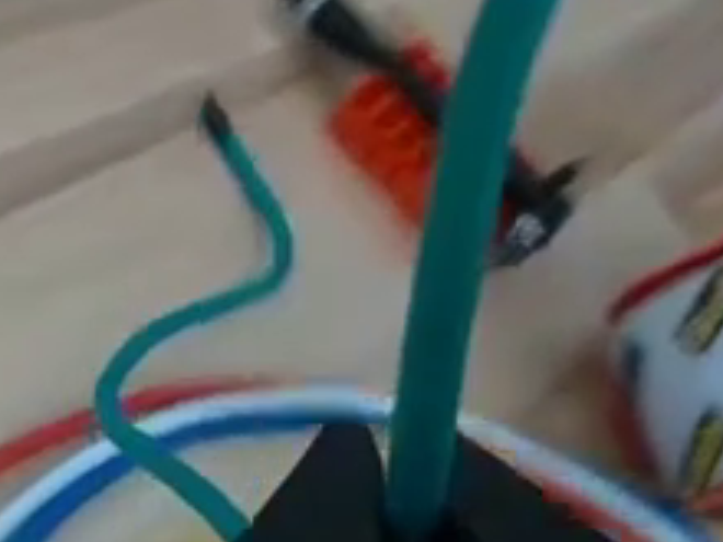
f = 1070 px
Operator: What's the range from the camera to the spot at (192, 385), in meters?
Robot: 0.242 meters.
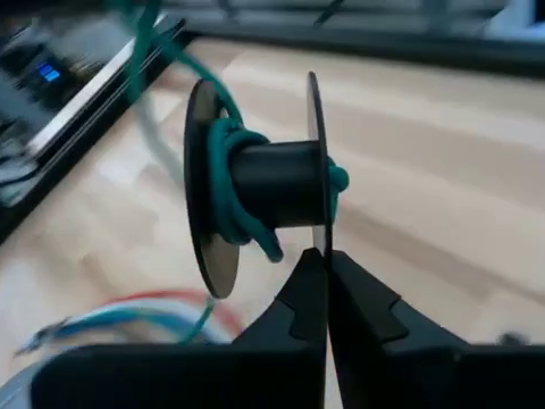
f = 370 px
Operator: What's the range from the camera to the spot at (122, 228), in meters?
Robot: 0.379 meters.
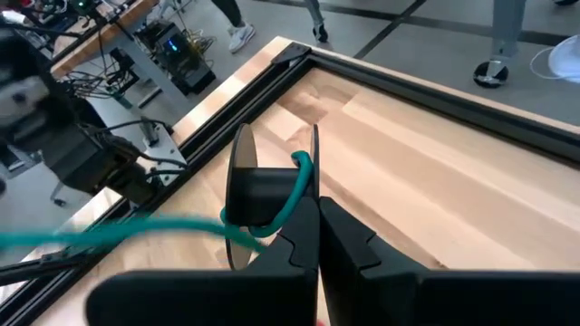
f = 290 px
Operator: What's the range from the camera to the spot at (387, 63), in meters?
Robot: 1.622 meters.
